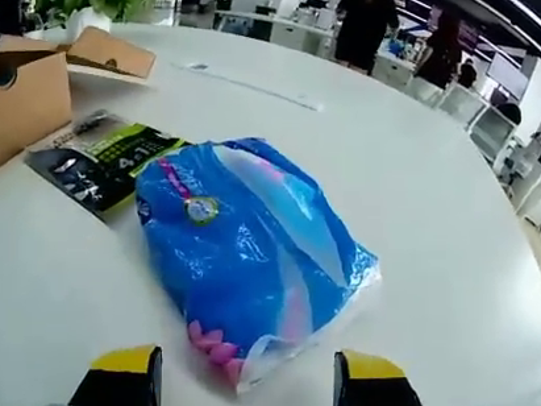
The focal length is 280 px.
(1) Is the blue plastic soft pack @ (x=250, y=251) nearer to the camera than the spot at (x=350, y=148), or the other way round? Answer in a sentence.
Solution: When the spot at (x=350, y=148) and the blue plastic soft pack @ (x=250, y=251) are compared by distance to the camera, the closer is the blue plastic soft pack @ (x=250, y=251).
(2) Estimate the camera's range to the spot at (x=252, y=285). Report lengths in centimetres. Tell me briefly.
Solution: The spot at (x=252, y=285) sits 11.6 centimetres from the camera.
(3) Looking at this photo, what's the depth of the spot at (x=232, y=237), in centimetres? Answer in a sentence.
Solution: In camera coordinates, the spot at (x=232, y=237) has a depth of 12.9 centimetres.
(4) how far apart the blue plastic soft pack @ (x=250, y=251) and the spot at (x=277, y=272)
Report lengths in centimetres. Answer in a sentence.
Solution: As the crow flies, the blue plastic soft pack @ (x=250, y=251) to the spot at (x=277, y=272) is 1.6 centimetres.
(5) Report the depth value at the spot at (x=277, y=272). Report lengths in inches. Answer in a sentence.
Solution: From the viewpoint of this photo, the spot at (x=277, y=272) is 4.6 inches away.
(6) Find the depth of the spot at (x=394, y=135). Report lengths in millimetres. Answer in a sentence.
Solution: From the lens, the spot at (x=394, y=135) is about 446 millimetres away.
